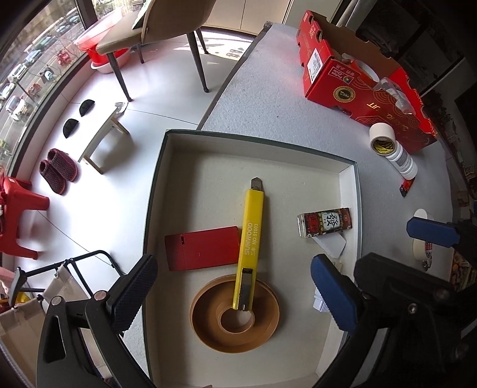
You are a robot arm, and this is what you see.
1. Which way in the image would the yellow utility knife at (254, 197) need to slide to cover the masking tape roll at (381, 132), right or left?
right
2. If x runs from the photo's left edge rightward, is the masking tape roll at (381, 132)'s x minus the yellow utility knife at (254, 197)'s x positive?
yes
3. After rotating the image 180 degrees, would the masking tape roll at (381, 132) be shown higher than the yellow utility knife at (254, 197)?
no
